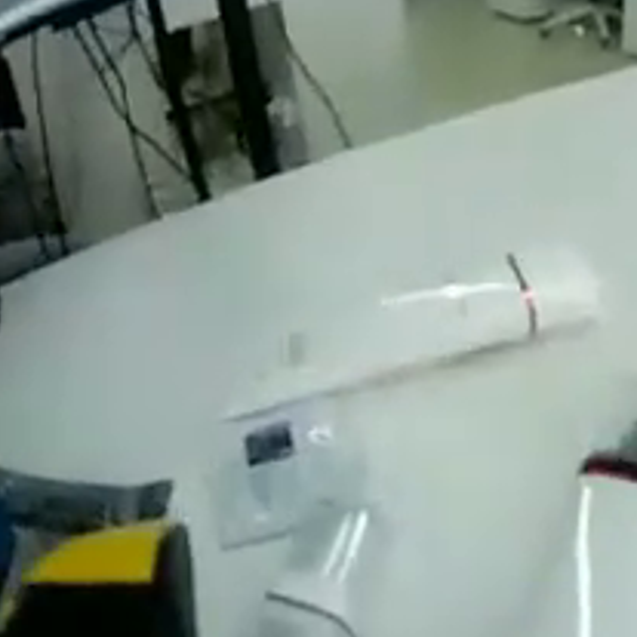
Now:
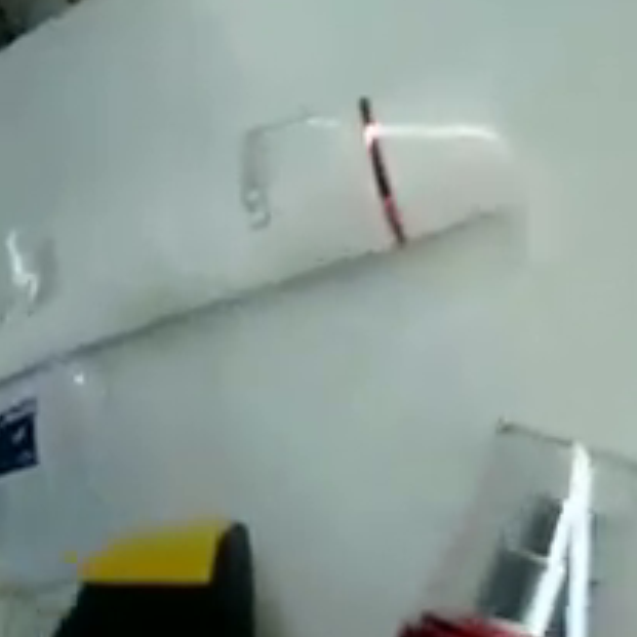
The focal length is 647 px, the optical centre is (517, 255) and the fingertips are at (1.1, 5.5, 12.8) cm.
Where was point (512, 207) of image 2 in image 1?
[603, 316]
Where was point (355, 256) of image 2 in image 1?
[504, 344]
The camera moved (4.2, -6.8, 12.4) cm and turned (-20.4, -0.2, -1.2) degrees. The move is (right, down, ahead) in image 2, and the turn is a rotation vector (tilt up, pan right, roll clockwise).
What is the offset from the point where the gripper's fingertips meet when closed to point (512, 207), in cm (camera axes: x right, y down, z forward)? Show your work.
In image 1: (603, 316)
Lens distortion: small
With the camera's turn undone = (603, 316) rotated by (20.4, 0.2, 1.2) degrees = (609, 83)
Shift in y = 83 - 207 = -124 px
Pixels from centre = 83 - 255 = -172 px
Depth = (focal length × move down - pixels from centre × move ahead) / shift = (647 × (-6.8) - (-172) × 12.4) / (-124) = (-4399.6 - (-2132.8)) / (-124) = -2266.8 / (-124) = 18.3 cm
Right of the camera = (x - centre x) × depth / focal length = (512 - 517) × 18.3 / 647 = -0.1 cm
Down from the camera = (y - centre y) × depth / focal length = (207 - 255) × 18.3 / 647 = -1.4 cm
From the fingertips = (right, down, depth) - fingertips = (-0.1, -1.4, 18.3) - (1.1, 5.5, 12.8) = (-1.2, -6.9, 5.5) cm
If I closed now, would that point be between the fingertips? no
